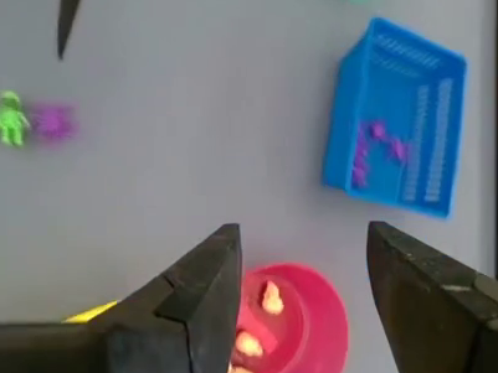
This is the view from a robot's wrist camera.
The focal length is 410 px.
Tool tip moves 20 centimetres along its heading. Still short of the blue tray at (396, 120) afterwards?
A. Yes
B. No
A. Yes
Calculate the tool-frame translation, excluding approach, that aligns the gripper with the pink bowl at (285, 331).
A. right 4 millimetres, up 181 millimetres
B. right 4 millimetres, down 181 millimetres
B. right 4 millimetres, down 181 millimetres
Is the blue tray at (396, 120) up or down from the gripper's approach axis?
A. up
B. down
B. down
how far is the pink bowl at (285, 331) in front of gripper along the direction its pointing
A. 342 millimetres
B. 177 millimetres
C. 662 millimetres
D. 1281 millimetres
B. 177 millimetres
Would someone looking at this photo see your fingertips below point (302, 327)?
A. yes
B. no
B. no
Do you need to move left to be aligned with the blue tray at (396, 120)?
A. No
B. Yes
A. No
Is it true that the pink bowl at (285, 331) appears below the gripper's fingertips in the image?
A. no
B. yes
B. yes
